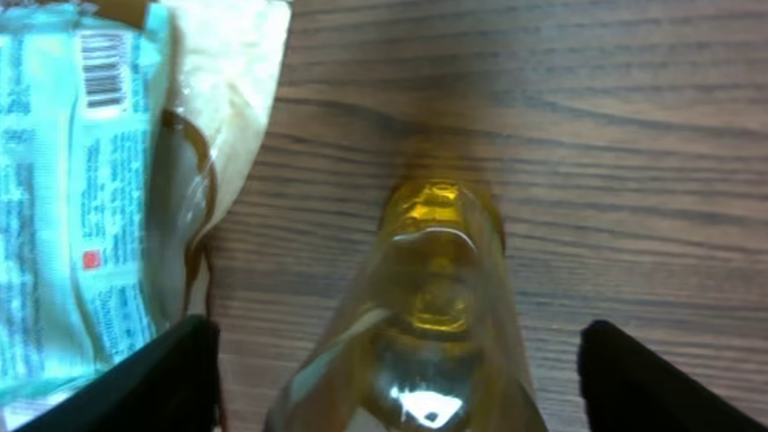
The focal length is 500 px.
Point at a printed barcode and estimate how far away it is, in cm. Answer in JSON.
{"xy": [104, 51], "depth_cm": 15.9}
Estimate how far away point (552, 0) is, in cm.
17.1
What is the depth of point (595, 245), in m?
0.18
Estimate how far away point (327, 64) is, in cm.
18.2
